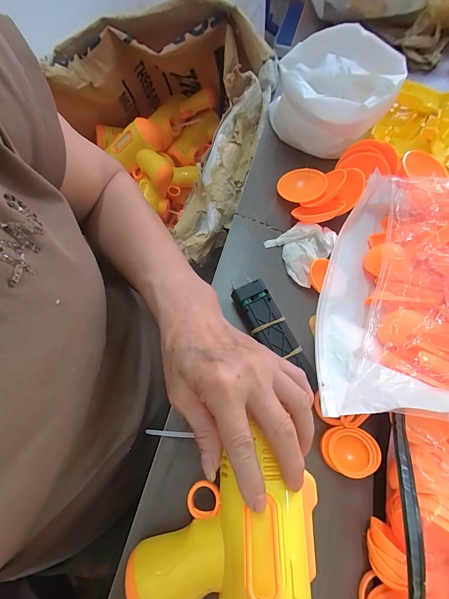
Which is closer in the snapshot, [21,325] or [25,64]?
[21,325]

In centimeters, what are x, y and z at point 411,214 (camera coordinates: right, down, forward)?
(16.4, -7.5, 25.1)

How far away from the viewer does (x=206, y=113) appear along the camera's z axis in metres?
0.571

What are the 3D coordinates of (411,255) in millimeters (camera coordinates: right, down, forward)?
(157, -37, 240)

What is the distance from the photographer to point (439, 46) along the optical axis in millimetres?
447

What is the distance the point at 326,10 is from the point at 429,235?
1.514 feet

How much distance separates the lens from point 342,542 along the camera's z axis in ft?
0.737

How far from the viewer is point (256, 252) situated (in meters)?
0.316

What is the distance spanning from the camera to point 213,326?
0.209 meters

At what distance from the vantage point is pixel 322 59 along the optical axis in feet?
1.108

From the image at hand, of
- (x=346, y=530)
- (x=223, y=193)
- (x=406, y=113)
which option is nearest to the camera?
(x=346, y=530)

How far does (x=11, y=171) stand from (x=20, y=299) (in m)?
0.074

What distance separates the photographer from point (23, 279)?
0.155 meters

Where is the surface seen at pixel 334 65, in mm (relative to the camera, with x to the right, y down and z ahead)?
(134, -284, 348)

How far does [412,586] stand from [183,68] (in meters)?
0.672

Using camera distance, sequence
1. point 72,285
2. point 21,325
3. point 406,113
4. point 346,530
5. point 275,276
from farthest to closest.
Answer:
1. point 406,113
2. point 275,276
3. point 346,530
4. point 72,285
5. point 21,325

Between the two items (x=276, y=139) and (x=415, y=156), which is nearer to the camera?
(x=415, y=156)

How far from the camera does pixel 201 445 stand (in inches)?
7.54

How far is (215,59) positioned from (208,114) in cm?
9.7

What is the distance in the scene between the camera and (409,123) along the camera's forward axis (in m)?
0.373

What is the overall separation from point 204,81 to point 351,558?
68.8 cm

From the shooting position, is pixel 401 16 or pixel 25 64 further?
pixel 401 16

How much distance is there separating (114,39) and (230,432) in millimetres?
575
